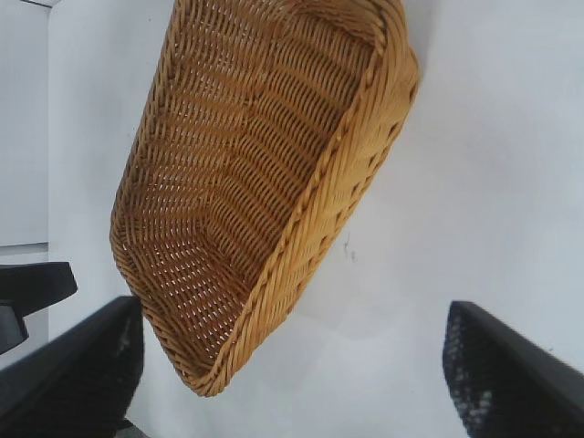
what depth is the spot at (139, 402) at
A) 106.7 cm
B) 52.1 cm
B)
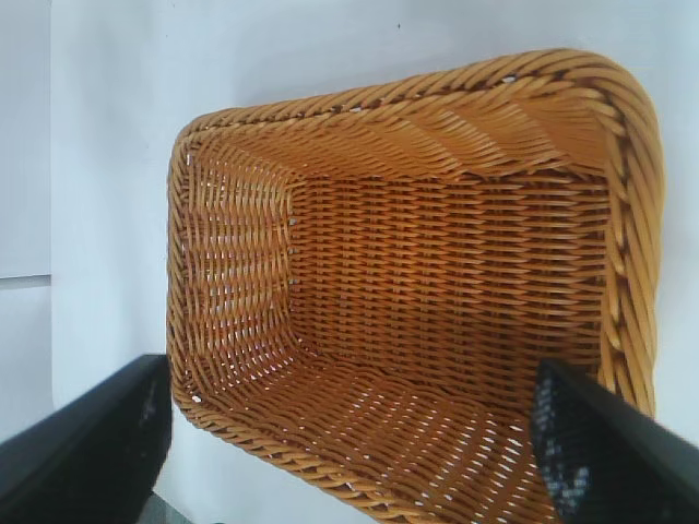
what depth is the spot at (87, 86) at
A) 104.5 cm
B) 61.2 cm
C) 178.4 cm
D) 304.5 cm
B)
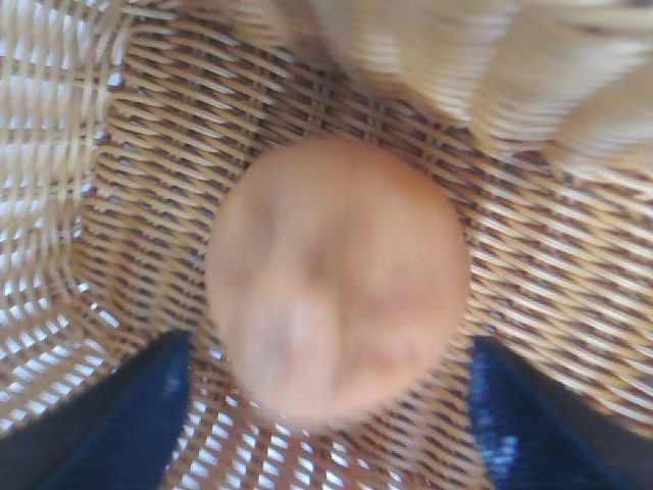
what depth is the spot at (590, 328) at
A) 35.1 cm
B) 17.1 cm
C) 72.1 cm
B)
